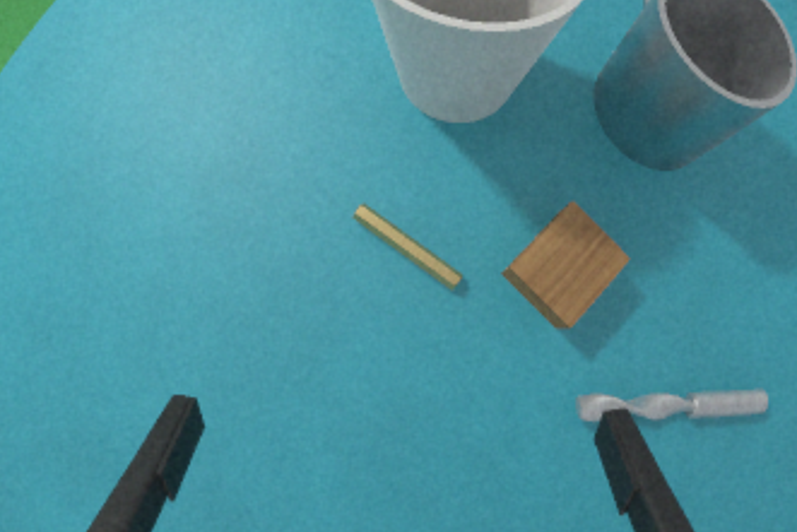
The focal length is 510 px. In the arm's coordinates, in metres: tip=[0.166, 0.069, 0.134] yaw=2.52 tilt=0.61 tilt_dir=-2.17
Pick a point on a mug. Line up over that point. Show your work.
Mug: pixel (663, 85)
Going straight down, the gripper lands at: (404, 386)
Offset right in the picture ≈ 0.097 m
Offset up in the picture ≈ 0.116 m
Picture right, in the arm's axes = (cos(yaw), sin(yaw)) = (cos(2.52), sin(2.52)) = (-0.813, 0.582)
Picture up, in the arm's axes = (-sin(yaw), cos(yaw)) = (-0.582, -0.813)
Move = offset right × picture right + offset up × picture up = 0.097 × (-0.813, 0.582) + 0.116 × (-0.582, -0.813) = (-0.146, -0.038) m
Goal = tip + move = (0.166, 0.069) + (-0.146, -0.038) = (0.020, 0.031) m
Distance to move = √((-0.146)² + (-0.038)²) = 0.151 m
Lined up already (within 0.02 m)? 0.151 ≥ 0.02, so no
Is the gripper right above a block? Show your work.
Block: pixel (567, 266)
Going straight down, the gripper lands at: (404, 386)
Offset right in the picture ≈ 0.064 m
Offset up in the picture ≈ 0.051 m
Picture right, in the arm's axes = (cos(yaw), sin(yaw)) = (cos(2.52), sin(2.52)) = (-0.813, 0.582)
Picture up, in the arm's axes = (-sin(yaw), cos(yaw)) = (-0.582, -0.813)
Move = offset right × picture right + offset up × picture up = 0.064 × (-0.813, 0.582) + 0.051 × (-0.582, -0.813) = (-0.082, -0.004) m
Goal = tip + move = (0.166, 0.069) + (-0.082, -0.004) = (0.084, 0.065) m
Distance to move = √((-0.082)² + (-0.004)²) = 0.082 m
Lined up (within 0.02 m)? 0.082 ≥ 0.02, so no
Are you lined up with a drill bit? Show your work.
Drill bit: pixel (670, 405)
Going straight down, the gripper lands at: (404, 386)
Offset right in the picture ≈ 0.120 m
Offset up in the picture ≈ -0.010 m
Picture right, in the arm's axes = (cos(yaw), sin(yaw)) = (cos(2.52), sin(2.52)) = (-0.813, 0.582)
Picture up, in the arm's axes = (-sin(yaw), cos(yaw)) = (-0.582, -0.813)
Move = offset right × picture right + offset up × picture up = 0.120 × (-0.813, 0.582) + (-0.010) × (-0.582, -0.813) = (-0.092, 0.078) m
Goal = tip + move = (0.166, 0.069) + (-0.092, 0.078) = (0.074, 0.147) m
Distance to move = √((-0.092)² + 0.078²) = 0.121 m
Lined up (within 0.02 m)? 0.121 ≥ 0.02, so no
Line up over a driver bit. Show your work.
Driver bit: pixel (408, 246)
Going straight down, the gripper lands at: (404, 386)
Offset right in the picture ≈ 0.000 m
Offset up in the picture ≈ 0.059 m
Picture right, in the arm's axes = (cos(yaw), sin(yaw)) = (cos(2.52), sin(2.52)) = (-0.813, 0.582)
Picture up, in the arm's axes = (-sin(yaw), cos(yaw)) = (-0.582, -0.813)
Move = offset right × picture right + offset up × picture up = 0.000 × (-0.813, 0.582) + 0.059 × (-0.582, -0.813) = (-0.034, -0.048) m
Goal = tip + move = (0.166, 0.069) + (-0.034, -0.048) = (0.132, 0.021) m
Distance to move = √((-0.034)² + (-0.048)²) = 0.059 m
Lined up already (within 0.02 m)? 0.059 ≥ 0.02, so no
